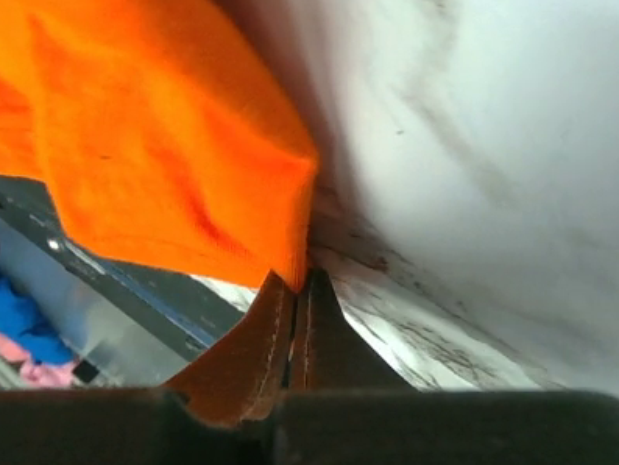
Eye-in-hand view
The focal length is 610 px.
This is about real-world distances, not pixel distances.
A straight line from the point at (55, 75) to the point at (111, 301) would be 25.9 cm long.
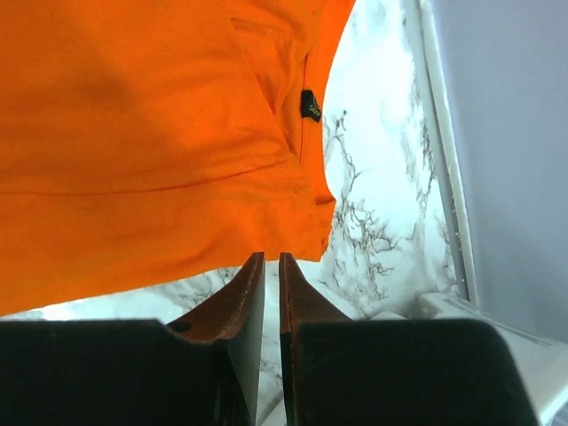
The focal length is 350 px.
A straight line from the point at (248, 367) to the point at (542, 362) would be 26.2 cm long.
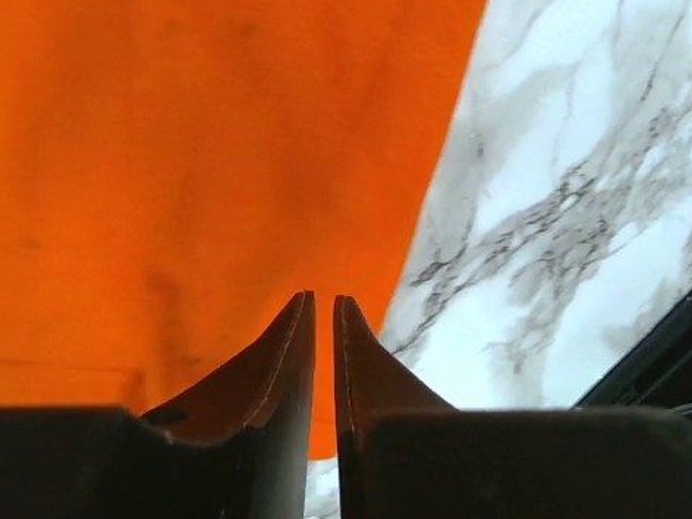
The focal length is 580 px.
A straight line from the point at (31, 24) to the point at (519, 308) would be 18.4 cm long.
